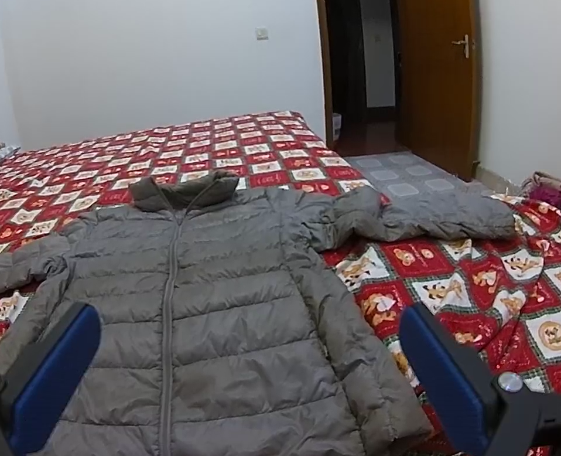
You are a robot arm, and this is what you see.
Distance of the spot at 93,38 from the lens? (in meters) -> 2.056 m
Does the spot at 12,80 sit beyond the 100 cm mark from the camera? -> yes
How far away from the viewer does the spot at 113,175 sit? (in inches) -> 39.6 in
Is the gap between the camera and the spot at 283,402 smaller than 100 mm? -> no
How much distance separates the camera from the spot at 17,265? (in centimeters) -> 51.0 cm
